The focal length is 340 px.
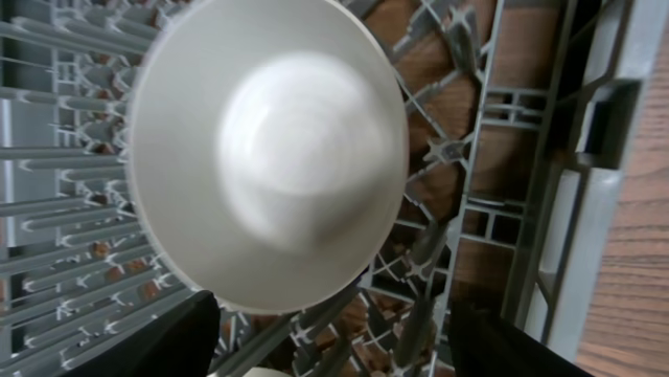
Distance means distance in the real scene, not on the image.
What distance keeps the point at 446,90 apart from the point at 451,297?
5.45 inches

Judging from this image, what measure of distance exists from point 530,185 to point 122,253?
1.229 ft

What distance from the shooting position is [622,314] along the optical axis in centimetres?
20.1

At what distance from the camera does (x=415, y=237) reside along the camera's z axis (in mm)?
233

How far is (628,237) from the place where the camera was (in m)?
0.195

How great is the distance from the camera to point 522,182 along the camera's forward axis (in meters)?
0.209

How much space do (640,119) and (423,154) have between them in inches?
4.70

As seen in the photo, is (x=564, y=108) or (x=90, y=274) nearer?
(x=564, y=108)

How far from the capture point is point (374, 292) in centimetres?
25.0

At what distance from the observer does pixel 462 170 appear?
0.728 ft

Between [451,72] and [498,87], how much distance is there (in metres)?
0.031

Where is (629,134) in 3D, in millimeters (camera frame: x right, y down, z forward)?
(102, -19, 117)

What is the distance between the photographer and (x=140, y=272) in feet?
1.161

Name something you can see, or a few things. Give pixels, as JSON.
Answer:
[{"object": "round white dish", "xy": [271, 157]}]

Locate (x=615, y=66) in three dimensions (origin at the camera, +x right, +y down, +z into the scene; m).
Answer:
(0.098, -0.043, 0.118)

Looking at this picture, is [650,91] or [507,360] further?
[650,91]

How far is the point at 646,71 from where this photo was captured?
0.380 feet
